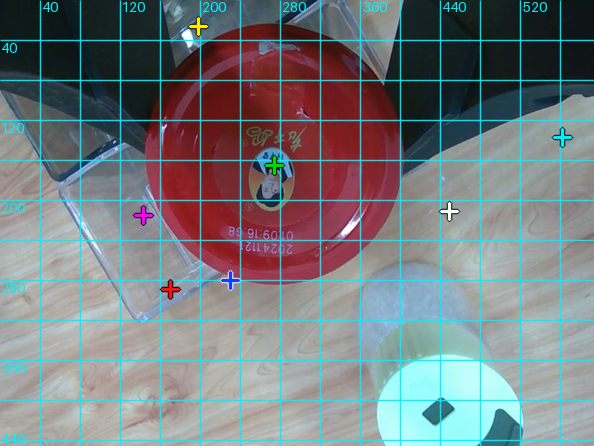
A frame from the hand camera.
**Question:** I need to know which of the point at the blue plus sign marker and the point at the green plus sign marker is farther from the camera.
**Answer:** The point at the blue plus sign marker.

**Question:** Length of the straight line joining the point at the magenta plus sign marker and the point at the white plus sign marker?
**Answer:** 18.9 cm.

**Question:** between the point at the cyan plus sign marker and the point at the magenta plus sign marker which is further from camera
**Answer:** The point at the magenta plus sign marker.

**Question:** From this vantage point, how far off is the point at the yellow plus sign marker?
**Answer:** 23.6 cm.

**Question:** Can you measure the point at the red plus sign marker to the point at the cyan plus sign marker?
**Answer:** 24.5 cm.

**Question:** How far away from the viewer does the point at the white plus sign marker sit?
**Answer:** 23.0 cm.

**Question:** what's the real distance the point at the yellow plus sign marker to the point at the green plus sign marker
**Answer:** 18.0 cm.

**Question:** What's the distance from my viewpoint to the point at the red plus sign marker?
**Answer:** 26.2 cm.

